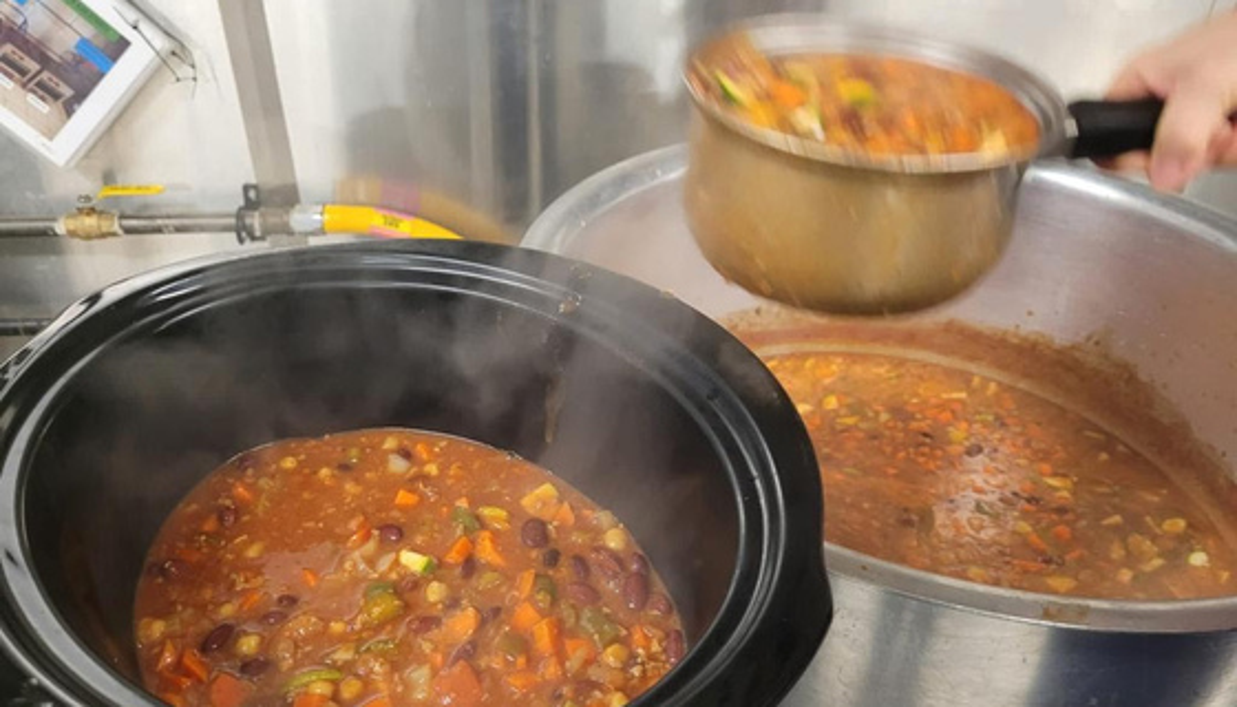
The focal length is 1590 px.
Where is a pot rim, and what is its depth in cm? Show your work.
Position in the image: (882, 45)
Edge pixels: (688, 58), (1068, 120)
Size in pixels = √((1068 - 688)² + (120 - 58)²) = 385 px
True size ≈ 18.0 cm
Distance = focal length · true size / size in pixels = 1590 · 18.0 / 385 = 74.3 cm
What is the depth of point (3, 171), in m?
0.981
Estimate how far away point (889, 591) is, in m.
0.659
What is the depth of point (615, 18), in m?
0.952
